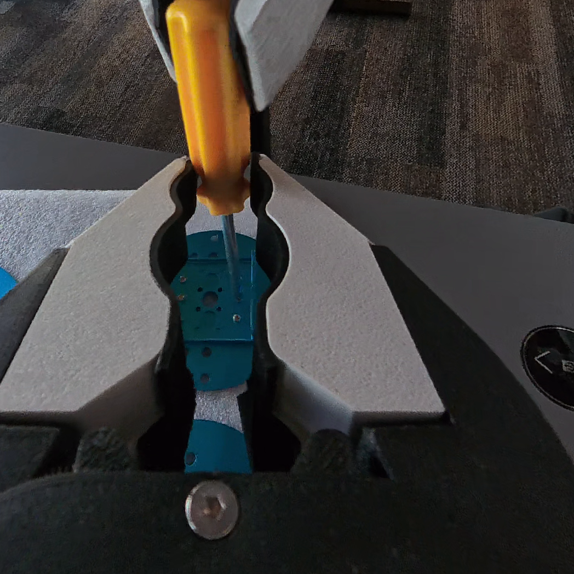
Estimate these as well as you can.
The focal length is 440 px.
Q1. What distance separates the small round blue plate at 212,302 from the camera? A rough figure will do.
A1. About 21 centimeters.

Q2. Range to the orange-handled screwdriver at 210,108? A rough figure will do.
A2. About 10 centimeters.

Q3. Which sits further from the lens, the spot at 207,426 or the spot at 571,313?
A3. The spot at 571,313.

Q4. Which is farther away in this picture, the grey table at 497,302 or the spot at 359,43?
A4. The spot at 359,43.

